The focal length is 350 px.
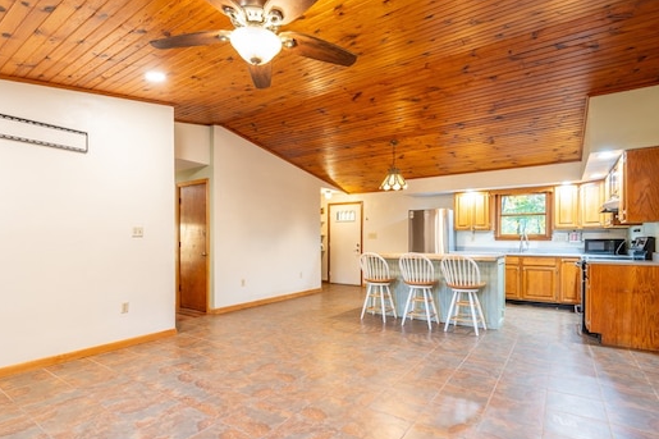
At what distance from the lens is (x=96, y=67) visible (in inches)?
127

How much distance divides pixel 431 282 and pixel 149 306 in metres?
3.43

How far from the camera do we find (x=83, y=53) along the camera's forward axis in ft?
9.79

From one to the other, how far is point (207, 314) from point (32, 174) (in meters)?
2.82

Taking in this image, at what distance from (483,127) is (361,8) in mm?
3021

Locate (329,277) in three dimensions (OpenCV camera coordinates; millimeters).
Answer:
(7, 1487, 8888)

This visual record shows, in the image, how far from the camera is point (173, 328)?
4.22 m

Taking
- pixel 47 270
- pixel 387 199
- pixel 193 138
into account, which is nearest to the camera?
pixel 47 270

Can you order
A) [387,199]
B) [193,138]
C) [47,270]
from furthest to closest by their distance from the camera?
[387,199]
[193,138]
[47,270]

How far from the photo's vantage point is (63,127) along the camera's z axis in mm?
3506

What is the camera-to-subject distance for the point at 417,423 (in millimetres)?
2144

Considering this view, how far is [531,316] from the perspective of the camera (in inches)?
198

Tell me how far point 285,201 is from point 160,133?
2.78 meters

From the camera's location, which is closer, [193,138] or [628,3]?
[628,3]

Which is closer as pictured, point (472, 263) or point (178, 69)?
point (178, 69)

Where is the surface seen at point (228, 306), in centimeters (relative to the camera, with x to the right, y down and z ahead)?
(-156, 136, 539)

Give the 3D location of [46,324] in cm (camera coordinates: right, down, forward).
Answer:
(-265, 99, 328)

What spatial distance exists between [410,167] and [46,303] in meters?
5.62

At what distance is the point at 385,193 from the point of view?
26.4 feet

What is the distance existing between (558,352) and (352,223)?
5.55 m

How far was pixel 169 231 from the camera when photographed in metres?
4.25

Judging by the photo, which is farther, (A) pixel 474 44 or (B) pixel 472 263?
(B) pixel 472 263

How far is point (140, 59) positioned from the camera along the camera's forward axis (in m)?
3.15
